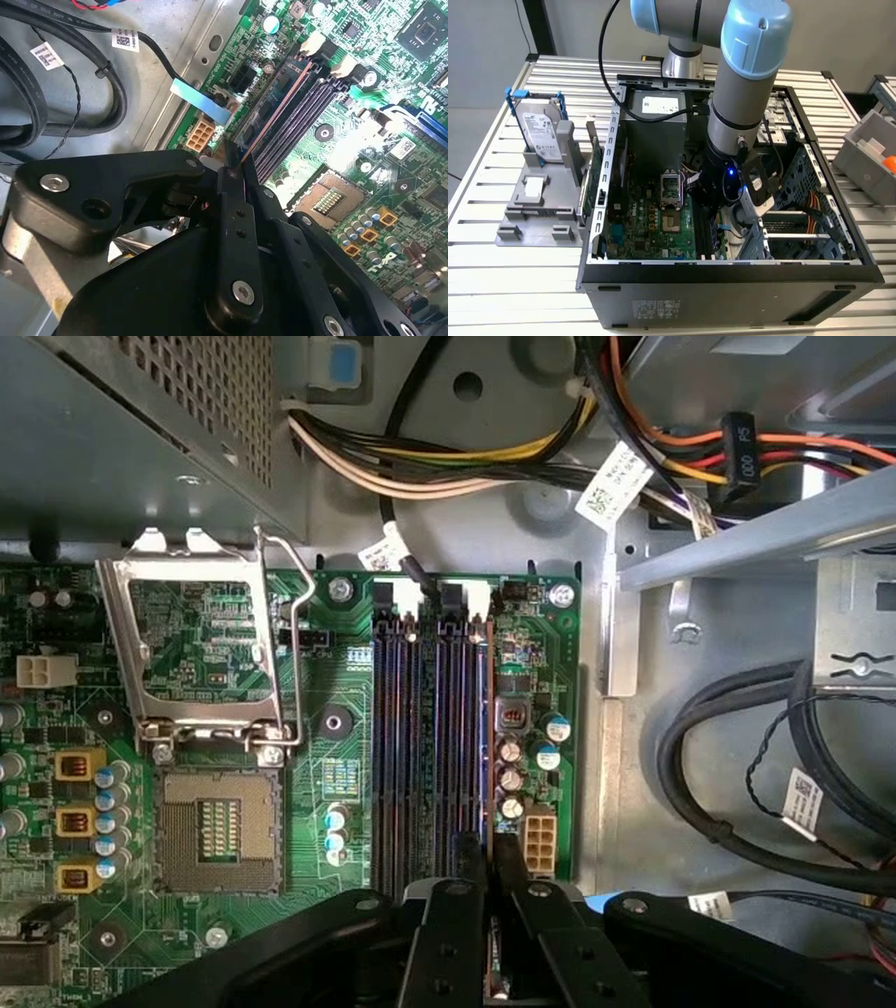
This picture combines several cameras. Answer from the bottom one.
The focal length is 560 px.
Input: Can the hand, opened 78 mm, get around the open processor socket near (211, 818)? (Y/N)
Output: Y
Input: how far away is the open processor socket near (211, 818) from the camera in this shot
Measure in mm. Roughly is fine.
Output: 182
